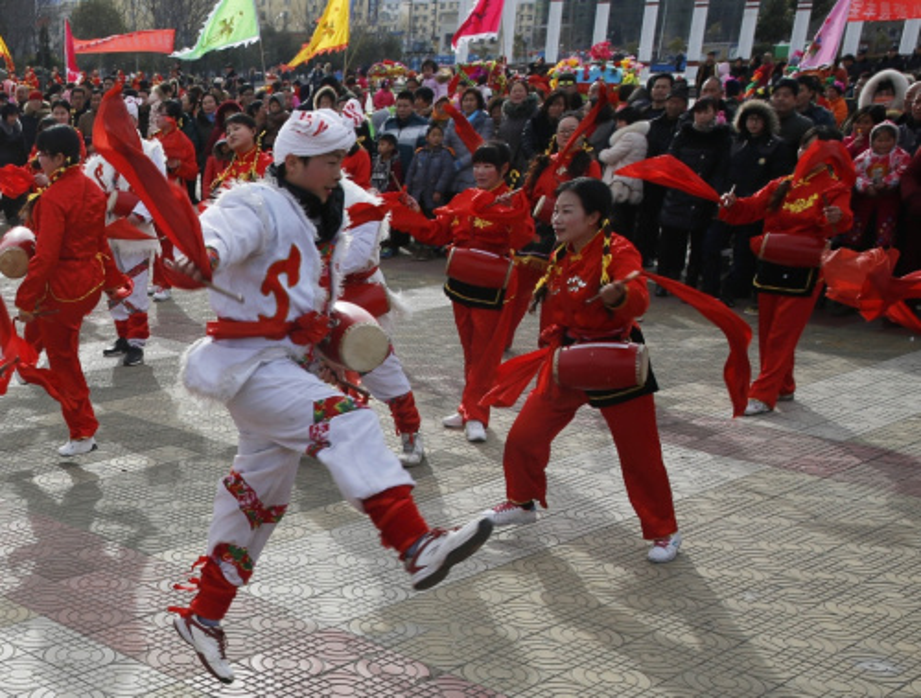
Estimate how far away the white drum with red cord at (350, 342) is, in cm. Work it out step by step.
Opposite edges: (329, 330), (390, 352)
True span: about 23.3 cm
Apparent span = sqrt((390 - 329)^2 + (352 - 330)^2) = 65 px
Focal length: about 1100 px
Depth = focal length * true span / apparent span = 1100 * 23.3 / 65 = 394.3 cm
